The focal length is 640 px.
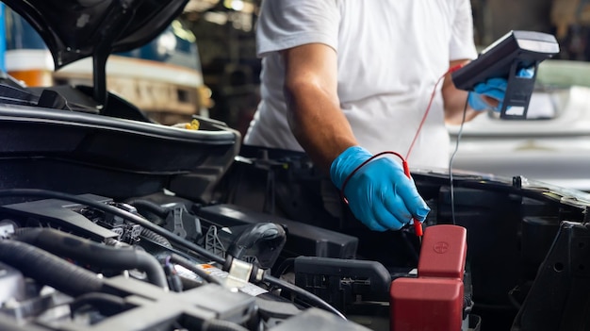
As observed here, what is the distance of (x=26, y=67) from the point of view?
3748 millimetres

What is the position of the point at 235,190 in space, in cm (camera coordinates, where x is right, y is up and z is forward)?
(-16, -7, 171)

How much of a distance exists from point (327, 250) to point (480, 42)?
7.35m

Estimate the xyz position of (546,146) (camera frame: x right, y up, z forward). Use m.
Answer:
(1.31, 0.10, 3.35)

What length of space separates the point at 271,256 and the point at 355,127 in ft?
2.18

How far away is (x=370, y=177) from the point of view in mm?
1227

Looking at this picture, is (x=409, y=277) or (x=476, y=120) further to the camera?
(x=476, y=120)

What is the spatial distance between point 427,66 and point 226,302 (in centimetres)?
131

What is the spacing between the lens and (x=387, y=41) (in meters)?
1.86

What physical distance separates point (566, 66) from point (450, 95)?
2049 millimetres

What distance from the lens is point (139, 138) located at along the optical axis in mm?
1259

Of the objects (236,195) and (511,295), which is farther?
(236,195)

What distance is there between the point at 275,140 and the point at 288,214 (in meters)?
0.33

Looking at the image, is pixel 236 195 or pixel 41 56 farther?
pixel 41 56

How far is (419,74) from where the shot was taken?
1882 mm

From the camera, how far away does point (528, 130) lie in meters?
3.41

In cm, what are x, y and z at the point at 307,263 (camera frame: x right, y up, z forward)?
(2, -17, 112)

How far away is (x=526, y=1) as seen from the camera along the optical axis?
316 inches

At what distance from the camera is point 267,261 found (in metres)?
1.29

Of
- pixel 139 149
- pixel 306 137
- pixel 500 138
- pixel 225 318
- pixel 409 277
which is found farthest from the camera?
pixel 500 138

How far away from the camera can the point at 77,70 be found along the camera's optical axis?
13.4 ft

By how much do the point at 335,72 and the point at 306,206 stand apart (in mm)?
359

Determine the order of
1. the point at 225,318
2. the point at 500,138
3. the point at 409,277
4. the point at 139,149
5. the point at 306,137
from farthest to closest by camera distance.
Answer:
the point at 500,138 > the point at 306,137 > the point at 139,149 > the point at 409,277 > the point at 225,318
